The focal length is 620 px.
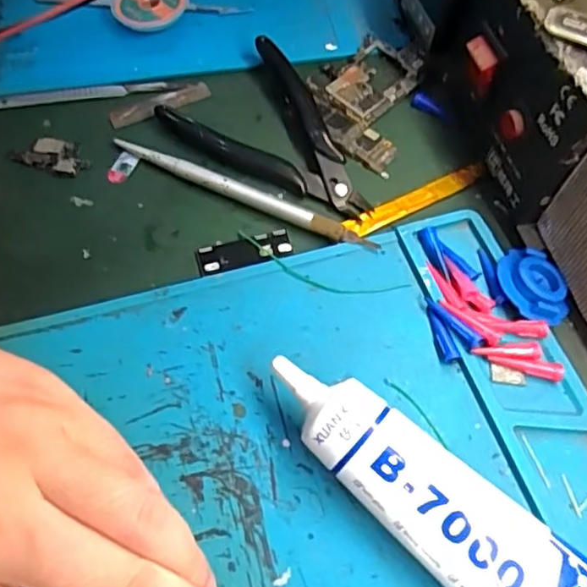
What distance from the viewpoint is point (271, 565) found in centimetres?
22.8

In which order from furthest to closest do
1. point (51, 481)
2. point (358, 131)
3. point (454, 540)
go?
point (358, 131), point (454, 540), point (51, 481)

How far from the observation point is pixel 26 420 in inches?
7.04

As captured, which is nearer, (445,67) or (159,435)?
(159,435)

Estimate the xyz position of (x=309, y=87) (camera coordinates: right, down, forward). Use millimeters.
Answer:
(8, -116, 346)

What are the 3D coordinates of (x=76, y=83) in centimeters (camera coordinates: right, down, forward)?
(-12.4, -12.0, 33.7)

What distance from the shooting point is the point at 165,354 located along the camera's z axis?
0.864 ft

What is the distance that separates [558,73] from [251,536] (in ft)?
0.68

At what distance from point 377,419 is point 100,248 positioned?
0.15 m

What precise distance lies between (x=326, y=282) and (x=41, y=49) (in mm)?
226

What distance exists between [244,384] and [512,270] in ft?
0.42

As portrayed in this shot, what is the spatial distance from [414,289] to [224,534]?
0.13m

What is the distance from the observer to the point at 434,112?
0.34m

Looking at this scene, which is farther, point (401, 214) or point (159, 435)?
point (401, 214)

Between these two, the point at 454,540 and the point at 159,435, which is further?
the point at 159,435

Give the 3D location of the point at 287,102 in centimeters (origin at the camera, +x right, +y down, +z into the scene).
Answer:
(-0.4, -10.6, 33.8)

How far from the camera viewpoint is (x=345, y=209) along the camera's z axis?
30.4 centimetres

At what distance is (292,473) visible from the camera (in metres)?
0.24

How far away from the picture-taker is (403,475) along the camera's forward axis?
221 millimetres

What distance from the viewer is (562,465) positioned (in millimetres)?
251

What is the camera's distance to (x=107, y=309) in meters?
0.27

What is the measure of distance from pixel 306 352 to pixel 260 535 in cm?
7.5

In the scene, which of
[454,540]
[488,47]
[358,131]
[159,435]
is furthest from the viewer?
[358,131]
